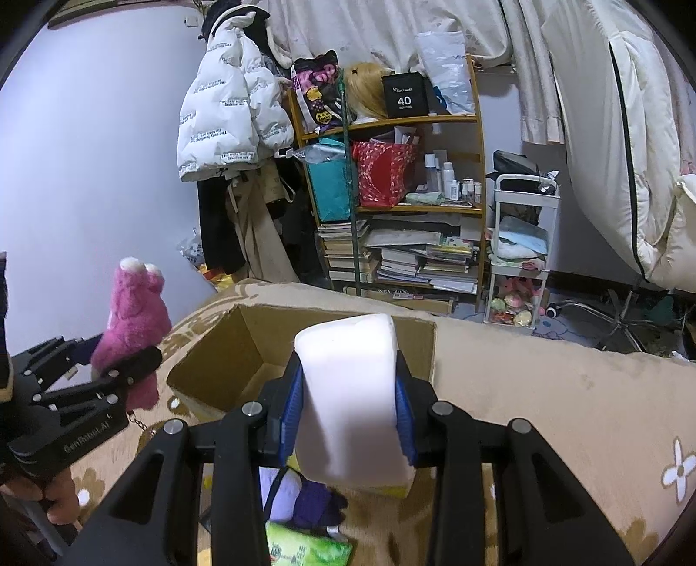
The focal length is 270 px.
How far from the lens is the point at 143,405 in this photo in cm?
13.8

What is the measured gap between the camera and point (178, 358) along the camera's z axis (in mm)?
405

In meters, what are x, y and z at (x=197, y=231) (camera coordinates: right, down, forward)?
(-0.738, -0.285, 1.163)

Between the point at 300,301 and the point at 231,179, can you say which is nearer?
the point at 300,301

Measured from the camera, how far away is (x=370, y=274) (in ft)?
3.707

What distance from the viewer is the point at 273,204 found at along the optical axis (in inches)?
44.64

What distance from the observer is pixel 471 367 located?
31.7 centimetres

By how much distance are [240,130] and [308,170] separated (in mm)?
311

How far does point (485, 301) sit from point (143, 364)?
1070 mm

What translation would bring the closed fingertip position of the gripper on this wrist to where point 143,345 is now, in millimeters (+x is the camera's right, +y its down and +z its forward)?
(-140, 2, 13)

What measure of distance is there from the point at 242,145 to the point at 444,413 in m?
0.918

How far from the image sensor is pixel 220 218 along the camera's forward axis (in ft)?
3.306

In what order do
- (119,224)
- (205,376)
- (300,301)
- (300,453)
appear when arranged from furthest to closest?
(119,224), (300,301), (205,376), (300,453)

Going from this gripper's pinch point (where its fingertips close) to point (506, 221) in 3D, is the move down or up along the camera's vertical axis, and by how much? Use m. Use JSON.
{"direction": "up", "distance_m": 0.264}

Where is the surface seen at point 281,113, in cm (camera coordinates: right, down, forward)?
(-24.4, -65.6, 83.1)

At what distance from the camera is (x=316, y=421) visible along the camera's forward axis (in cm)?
9.6

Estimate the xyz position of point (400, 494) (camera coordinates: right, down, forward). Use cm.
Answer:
(5.0, 19.0, 19.1)

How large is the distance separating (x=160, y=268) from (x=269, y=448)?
1310 millimetres

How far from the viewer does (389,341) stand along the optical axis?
10.2 cm

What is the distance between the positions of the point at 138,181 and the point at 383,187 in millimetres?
1076

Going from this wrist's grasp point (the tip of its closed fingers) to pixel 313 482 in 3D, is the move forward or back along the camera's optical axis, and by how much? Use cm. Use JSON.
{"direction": "forward", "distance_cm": 7.8}

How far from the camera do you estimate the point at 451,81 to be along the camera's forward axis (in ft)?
2.019

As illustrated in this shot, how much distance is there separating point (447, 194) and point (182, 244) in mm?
1185

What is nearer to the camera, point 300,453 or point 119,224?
point 300,453

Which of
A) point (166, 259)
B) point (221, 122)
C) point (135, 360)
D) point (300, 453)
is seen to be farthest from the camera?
point (166, 259)

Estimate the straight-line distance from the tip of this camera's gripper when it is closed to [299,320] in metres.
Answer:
0.182
